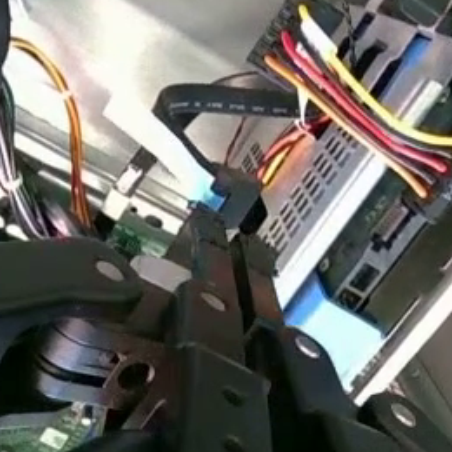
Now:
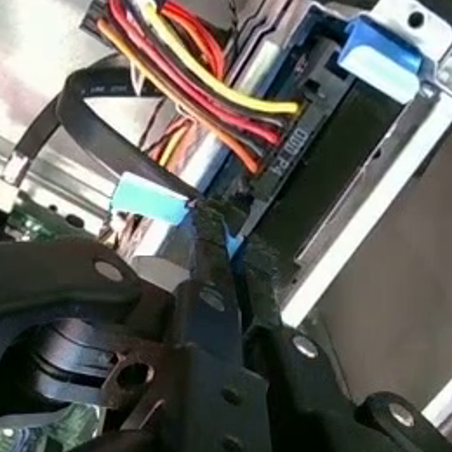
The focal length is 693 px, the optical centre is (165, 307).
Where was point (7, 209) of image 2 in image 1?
[116, 217]
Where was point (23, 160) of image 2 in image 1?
[137, 173]
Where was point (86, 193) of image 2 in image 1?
[164, 196]
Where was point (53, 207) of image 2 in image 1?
[133, 209]
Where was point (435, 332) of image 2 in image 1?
out of view
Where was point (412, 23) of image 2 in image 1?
out of view
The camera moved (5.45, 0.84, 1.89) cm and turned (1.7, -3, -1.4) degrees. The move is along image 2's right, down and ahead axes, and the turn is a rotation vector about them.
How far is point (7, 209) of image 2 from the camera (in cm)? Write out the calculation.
Match in image 1: (116, 217)
Lens distortion: small
With the camera's turn undone = (116, 217) rotated by (-1.7, 3, 1.4) degrees = (154, 237)
Parallax in x = 154 − 7 = 147 px
Pixels from centre = 154 − 165 = -11 px
Depth = (focal length × move right − pixels from centre × move ahead) / parallax = (693 × 5.45 − (-11) × 1.89) / 147 = (3776.85 − (-20.79)) / 147 = 3797.64 / 147 = 25.8 cm
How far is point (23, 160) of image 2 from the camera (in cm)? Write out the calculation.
Match in image 1: (137, 173)
Lens distortion: small
With the camera's turn undone = (137, 173) rotated by (-1.7, 3, 1.4) degrees = (176, 194)
Parallax in x = 176 − 23 = 153 px
Pixels from centre = 176 − 165 = 11 px
Depth = (focal length × move right − pixels from centre × move ahead) / parallax = (693 × 5.45 − 11 × 1.89) / 153 = (3776.85 − 20.79) / 153 = 3756.06 / 153 = 24.5 cm
